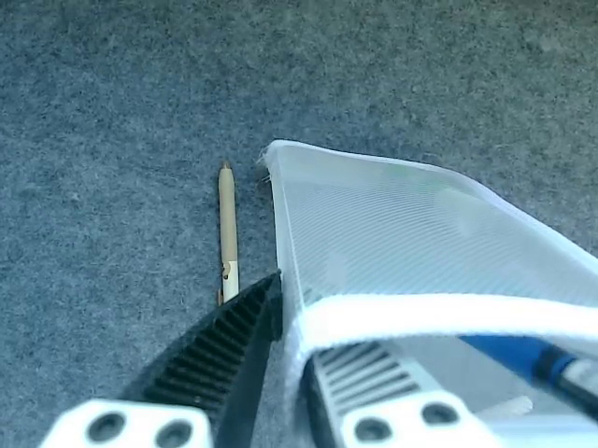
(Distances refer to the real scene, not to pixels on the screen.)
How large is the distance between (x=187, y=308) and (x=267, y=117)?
0.479 feet

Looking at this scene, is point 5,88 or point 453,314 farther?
point 5,88

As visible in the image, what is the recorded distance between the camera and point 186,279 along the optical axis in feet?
0.964

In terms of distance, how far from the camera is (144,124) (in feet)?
0.984

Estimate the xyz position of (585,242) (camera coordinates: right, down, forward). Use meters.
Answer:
(0.203, 0.013, 0.300)

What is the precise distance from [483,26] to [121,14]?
26.3 cm

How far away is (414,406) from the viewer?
0.074 m

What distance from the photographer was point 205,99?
0.302 meters

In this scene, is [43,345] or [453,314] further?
[43,345]

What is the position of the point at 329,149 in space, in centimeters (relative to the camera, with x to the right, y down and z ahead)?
(2.2, -5.3, 30.1)

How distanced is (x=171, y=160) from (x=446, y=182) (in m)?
0.194

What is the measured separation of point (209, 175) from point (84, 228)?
94 mm

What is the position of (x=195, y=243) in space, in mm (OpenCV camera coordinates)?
(-72, 14, 295)

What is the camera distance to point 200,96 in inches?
11.89

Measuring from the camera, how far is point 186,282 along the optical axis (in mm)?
294

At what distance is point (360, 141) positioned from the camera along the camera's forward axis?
0.302 metres

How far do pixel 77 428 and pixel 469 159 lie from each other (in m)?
0.293

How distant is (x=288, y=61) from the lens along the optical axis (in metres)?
0.305

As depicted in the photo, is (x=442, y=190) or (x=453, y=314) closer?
(x=453, y=314)

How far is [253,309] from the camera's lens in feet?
0.388

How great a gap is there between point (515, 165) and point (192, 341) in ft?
0.919
